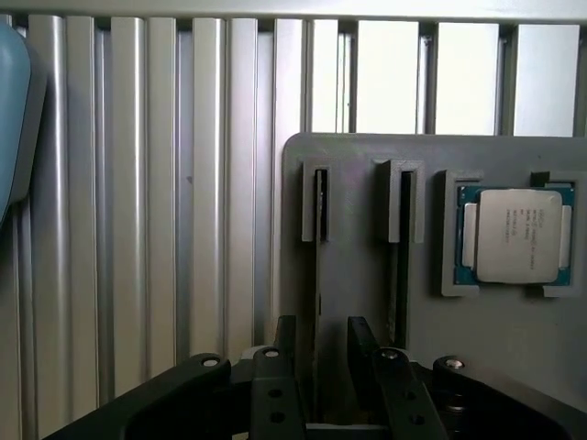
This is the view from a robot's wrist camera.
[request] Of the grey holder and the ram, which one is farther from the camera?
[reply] The grey holder.
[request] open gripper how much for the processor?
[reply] 5.2cm.
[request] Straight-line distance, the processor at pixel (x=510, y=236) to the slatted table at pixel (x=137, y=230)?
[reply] 17.8cm.
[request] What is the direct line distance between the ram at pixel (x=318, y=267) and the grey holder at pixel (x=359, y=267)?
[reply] 3.4cm.
